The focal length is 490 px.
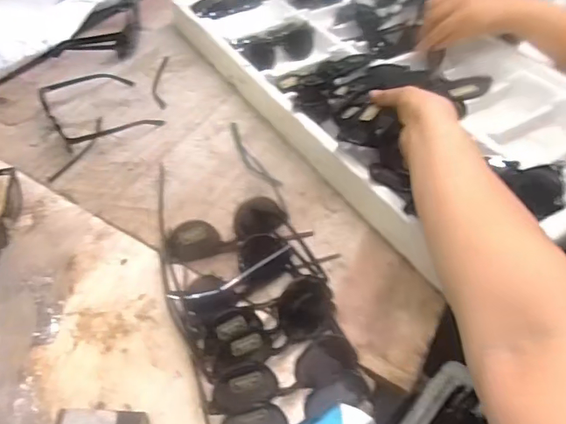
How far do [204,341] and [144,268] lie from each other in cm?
13.0

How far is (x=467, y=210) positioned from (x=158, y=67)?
0.607m

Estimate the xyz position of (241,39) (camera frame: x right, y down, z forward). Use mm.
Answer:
(-70, -290, 797)

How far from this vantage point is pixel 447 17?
71.5cm

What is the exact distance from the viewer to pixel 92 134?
0.681 m

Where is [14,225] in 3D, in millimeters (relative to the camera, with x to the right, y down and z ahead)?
(-322, 17, 555)

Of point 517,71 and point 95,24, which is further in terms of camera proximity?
point 95,24

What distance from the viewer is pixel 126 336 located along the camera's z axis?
480mm

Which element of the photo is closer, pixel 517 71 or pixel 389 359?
pixel 389 359

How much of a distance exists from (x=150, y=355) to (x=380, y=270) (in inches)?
10.06

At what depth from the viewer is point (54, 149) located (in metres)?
0.658

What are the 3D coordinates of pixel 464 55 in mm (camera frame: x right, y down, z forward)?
(283, -250, 795)

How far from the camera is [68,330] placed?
1.569 ft

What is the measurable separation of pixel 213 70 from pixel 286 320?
0.484 metres

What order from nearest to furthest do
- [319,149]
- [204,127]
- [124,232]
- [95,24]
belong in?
[124,232] → [319,149] → [204,127] → [95,24]

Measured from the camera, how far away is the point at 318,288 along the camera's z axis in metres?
0.486

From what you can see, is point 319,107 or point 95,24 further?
point 95,24

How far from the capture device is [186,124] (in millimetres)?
699

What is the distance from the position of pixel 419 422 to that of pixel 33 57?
773 mm

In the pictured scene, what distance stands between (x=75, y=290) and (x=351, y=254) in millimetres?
304

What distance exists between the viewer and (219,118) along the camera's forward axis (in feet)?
2.308

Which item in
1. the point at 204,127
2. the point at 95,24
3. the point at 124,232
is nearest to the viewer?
the point at 124,232

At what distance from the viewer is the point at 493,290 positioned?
1.047 ft
